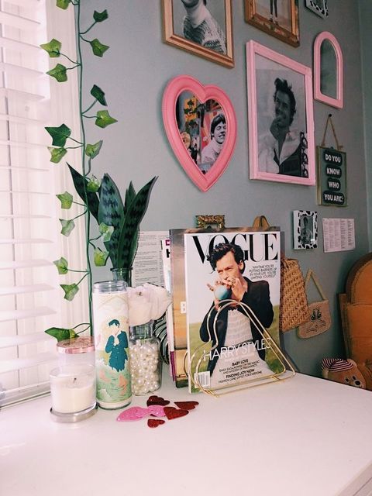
**Quick check: width of the tall candle jar located at (111, 344)? Report lengths in cm. Digits only.**
5.1

**The tall candle jar located at (111, 344), length end to end? Report lengths in cm. Digits only.**
20.0

**Not the length, the width: how wide is the gold wire magazine stand? Report lengths in cm. Digits only.**
17.5

